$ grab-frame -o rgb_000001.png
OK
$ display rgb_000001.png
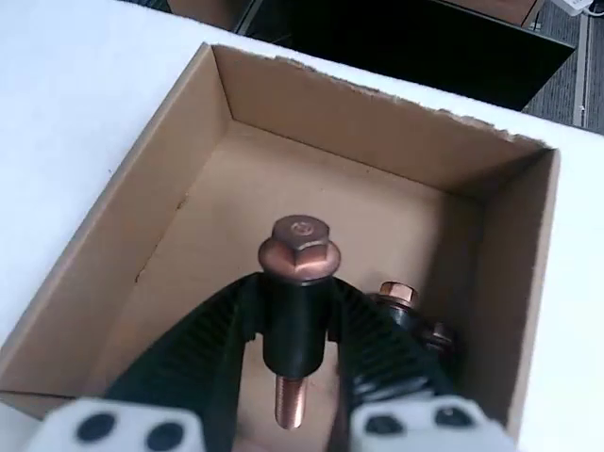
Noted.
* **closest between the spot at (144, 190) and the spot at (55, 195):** The spot at (144, 190)
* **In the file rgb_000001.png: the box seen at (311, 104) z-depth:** 215 millimetres
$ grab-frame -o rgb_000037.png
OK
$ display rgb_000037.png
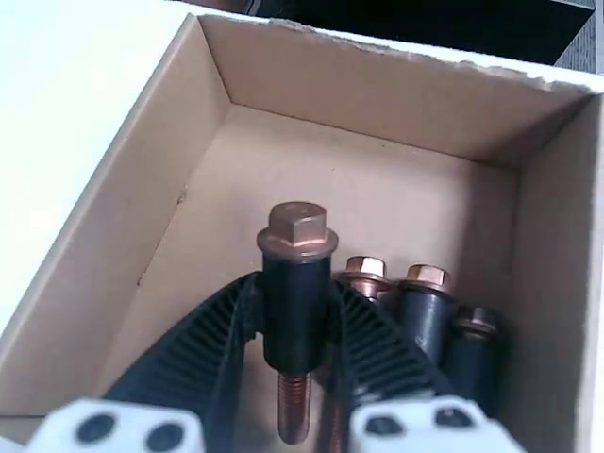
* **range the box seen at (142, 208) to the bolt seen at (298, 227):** 107 millimetres
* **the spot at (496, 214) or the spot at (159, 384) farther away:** The spot at (496, 214)
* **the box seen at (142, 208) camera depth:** 193 millimetres
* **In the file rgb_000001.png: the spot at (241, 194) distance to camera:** 235 millimetres
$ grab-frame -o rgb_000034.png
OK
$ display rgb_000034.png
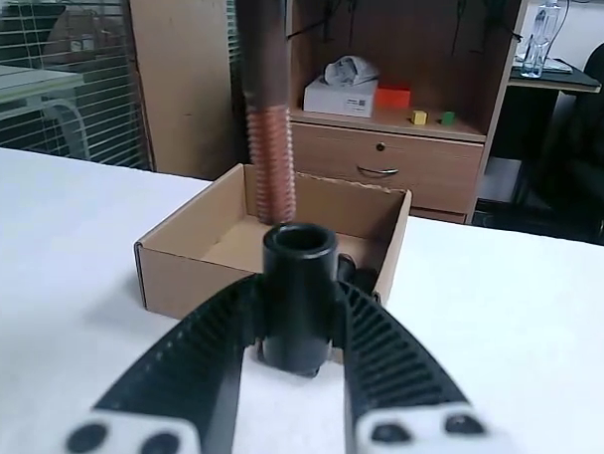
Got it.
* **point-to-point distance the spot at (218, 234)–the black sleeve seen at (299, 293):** 336 millimetres
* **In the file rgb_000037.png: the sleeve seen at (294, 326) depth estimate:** 124 millimetres
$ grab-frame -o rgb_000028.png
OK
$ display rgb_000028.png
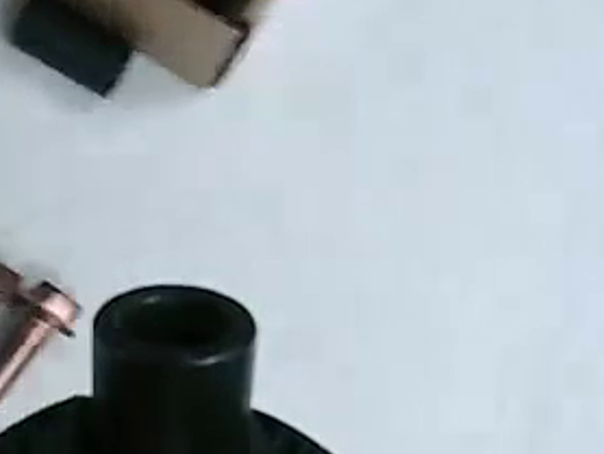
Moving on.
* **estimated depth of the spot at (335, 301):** 290 millimetres
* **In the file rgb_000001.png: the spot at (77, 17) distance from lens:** 296 millimetres
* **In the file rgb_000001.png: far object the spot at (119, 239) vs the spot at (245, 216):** The spot at (245, 216)
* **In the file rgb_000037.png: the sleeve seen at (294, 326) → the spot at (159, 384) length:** 45 millimetres
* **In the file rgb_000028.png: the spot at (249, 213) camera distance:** 287 millimetres
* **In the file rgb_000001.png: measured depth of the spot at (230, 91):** 232 millimetres
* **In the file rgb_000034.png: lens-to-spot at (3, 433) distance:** 250 millimetres
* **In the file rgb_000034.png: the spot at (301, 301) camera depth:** 128 millimetres
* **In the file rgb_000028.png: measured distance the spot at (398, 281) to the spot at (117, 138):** 93 millimetres
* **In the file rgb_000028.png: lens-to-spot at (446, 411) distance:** 294 millimetres
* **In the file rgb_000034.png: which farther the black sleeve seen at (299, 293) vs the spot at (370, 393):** The black sleeve seen at (299, 293)
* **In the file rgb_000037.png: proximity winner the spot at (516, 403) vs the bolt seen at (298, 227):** The bolt seen at (298, 227)
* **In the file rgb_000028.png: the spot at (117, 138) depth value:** 281 millimetres
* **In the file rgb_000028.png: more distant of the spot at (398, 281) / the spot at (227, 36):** The spot at (398, 281)
